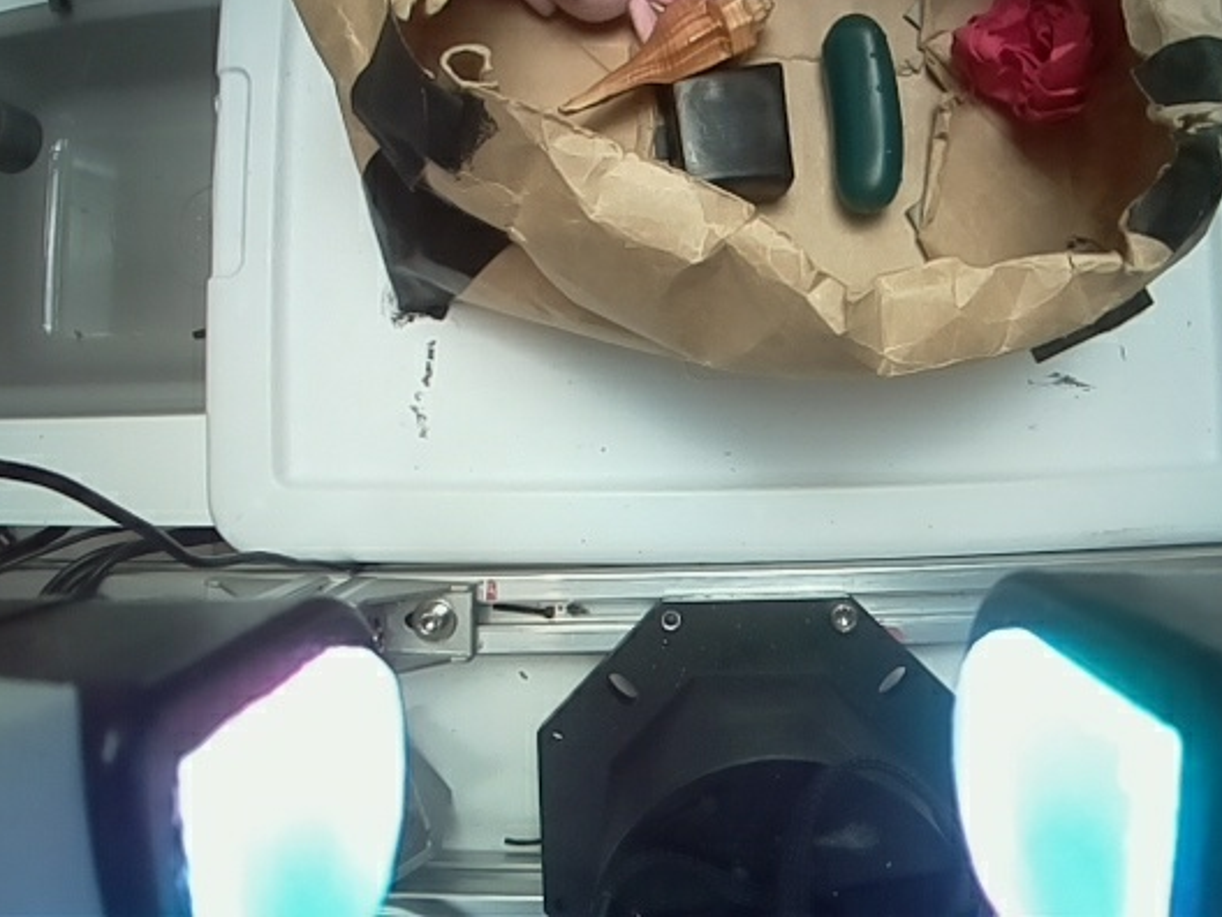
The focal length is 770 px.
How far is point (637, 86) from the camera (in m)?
0.276
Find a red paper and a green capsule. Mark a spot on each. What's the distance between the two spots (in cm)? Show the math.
Red paper: pixel (1033, 45), depth: about 26.2 cm
Green capsule: pixel (866, 114), depth: about 27.9 cm
Difference across the image: about 6.0 cm
Depth difference = 27.9 - 26.2 = 1.7 cm
Straight-line distance = sqrt(difference across the image^2 + depth difference^2) = sqrt(6.0^2 + 1.7^2) = 6.2 cm
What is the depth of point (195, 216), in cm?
29.7
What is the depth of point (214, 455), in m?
0.287
